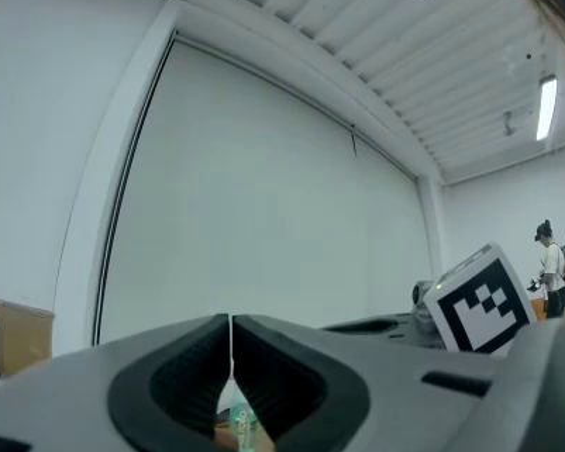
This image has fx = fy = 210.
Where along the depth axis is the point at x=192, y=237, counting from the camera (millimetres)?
The range from the camera to the point at x=192, y=237 is 887 mm.
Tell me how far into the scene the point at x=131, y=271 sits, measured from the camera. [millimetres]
The z-distance from the camera to the point at x=131, y=271 is 691 mm.
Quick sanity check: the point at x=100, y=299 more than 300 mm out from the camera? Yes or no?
yes
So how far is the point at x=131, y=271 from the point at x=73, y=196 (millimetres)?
Going straight from the point at x=131, y=271 to the point at x=73, y=196 covers 369 mm.
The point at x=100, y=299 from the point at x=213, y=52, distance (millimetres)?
The direct distance between the point at x=100, y=299 and the point at x=213, y=52 works out to 1630 mm.
